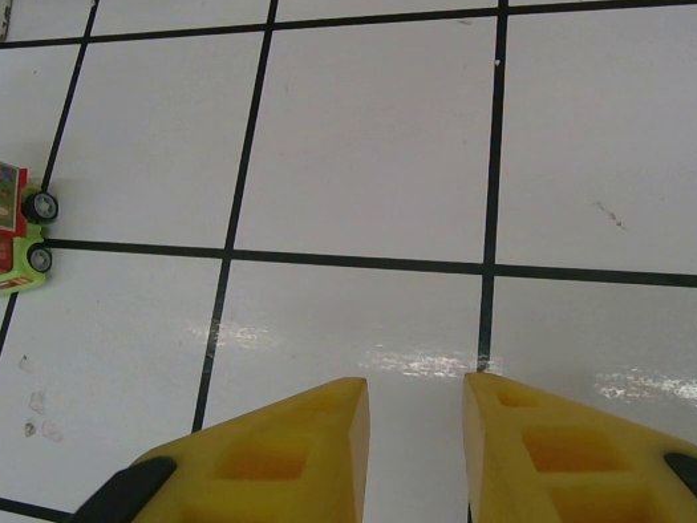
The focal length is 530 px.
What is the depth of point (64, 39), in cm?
25.7
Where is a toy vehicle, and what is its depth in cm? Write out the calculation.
Position in the image: (15, 260)
Edges: (18, 169), (18, 290)
Apparent span = 290 − 169 = 121 px
Actual span ≈ 5.0 cm
Distance from the camera = focal length × actual span ÷ apparent span = 530 × 5.0 ÷ 121 = 21.9 cm
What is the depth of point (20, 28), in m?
0.266
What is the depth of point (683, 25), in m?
0.183
